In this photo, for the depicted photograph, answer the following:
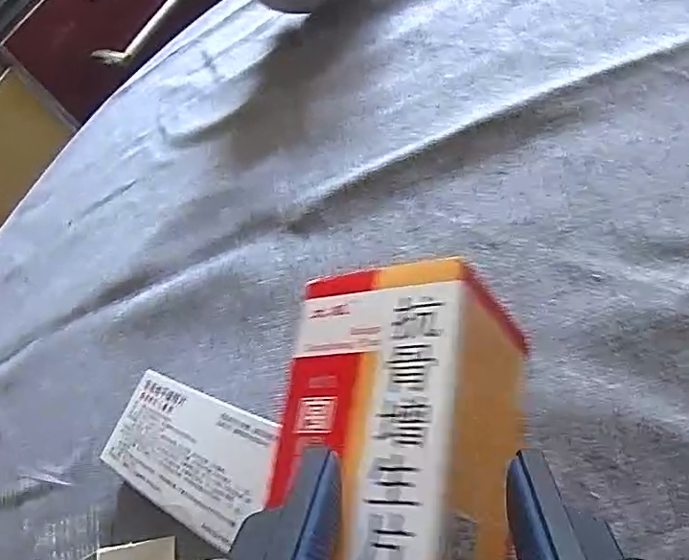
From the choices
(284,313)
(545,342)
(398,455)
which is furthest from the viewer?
(284,313)

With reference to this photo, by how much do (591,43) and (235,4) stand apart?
408 millimetres

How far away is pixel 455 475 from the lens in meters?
0.120

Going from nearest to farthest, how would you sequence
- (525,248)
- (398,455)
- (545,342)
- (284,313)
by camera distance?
(398,455)
(545,342)
(525,248)
(284,313)

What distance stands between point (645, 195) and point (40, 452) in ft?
1.034

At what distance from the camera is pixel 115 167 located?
1.453 feet

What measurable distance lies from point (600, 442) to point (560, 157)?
0.111m

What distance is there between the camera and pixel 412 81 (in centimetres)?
28.7

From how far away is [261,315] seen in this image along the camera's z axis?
246 mm

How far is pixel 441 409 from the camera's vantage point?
0.410 ft

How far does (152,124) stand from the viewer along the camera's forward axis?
0.451 m

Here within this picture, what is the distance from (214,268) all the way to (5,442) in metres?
0.185

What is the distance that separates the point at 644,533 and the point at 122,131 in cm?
49.3

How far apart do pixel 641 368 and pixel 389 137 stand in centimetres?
16.2

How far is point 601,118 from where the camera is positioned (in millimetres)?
208

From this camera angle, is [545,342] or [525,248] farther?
[525,248]

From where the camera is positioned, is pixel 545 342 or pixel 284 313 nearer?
pixel 545 342

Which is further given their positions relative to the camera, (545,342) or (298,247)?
(298,247)

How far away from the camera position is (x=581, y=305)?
6.70 inches

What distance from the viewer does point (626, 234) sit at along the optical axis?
17.5 centimetres

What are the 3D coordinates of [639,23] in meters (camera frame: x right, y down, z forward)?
(0.131, -0.120, 0.228)

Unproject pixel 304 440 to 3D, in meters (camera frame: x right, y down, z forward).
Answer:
(-0.010, 0.038, 0.138)

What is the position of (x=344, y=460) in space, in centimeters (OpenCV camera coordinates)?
(0.0, 4.0, 12.9)
